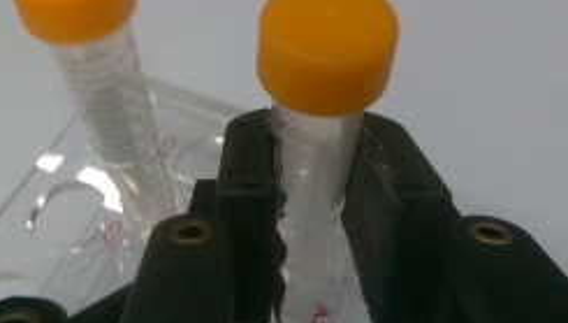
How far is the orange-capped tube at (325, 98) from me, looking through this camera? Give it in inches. The depth is 2.5 inches.
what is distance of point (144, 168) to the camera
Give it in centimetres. Maybe 10.6 centimetres.
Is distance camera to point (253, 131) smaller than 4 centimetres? nope
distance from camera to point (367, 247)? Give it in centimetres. Its depth is about 8.7 centimetres.
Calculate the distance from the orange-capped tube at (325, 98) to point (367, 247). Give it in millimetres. Close to 35 millimetres.
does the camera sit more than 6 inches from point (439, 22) yep
